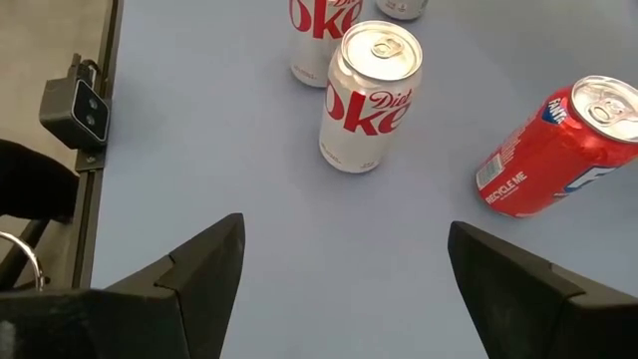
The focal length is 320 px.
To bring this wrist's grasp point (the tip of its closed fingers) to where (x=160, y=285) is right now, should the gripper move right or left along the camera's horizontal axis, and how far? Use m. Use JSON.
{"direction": "left", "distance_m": 0.041}

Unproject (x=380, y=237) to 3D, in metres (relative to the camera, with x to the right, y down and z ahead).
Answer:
(0.049, 0.049, 0.279)

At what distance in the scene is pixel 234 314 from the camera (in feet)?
0.80

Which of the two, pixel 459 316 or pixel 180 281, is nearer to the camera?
pixel 180 281

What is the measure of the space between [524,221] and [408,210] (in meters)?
0.11

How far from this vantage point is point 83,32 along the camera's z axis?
145.5 centimetres

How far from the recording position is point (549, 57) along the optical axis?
0.40 metres

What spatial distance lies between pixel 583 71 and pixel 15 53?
1.96 m

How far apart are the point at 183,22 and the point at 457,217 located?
371mm

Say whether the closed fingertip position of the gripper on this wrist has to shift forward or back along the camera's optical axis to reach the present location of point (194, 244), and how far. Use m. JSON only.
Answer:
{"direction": "back", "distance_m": 0.029}

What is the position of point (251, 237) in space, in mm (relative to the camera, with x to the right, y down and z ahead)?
(-60, 47, 271)

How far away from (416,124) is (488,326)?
0.28 m

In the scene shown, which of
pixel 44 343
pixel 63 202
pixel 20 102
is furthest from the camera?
pixel 20 102

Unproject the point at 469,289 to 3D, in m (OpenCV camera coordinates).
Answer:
(0.043, 0.032, 0.094)

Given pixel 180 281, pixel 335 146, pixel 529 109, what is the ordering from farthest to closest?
pixel 529 109 > pixel 335 146 > pixel 180 281

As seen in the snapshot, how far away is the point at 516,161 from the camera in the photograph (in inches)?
9.70

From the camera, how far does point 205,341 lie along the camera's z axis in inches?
2.90

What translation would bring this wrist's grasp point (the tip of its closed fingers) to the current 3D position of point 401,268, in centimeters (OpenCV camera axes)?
(5.4, 5.4, 15.9)

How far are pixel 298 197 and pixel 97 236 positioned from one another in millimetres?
168

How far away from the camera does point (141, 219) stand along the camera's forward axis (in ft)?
0.89

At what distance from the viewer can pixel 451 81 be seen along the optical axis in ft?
1.21

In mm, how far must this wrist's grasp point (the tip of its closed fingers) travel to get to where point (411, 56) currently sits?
152

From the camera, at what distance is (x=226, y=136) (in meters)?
0.31

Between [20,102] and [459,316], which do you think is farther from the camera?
[20,102]

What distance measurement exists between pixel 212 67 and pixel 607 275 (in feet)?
1.41

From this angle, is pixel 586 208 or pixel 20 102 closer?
pixel 586 208

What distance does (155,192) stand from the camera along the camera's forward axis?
28.2 cm
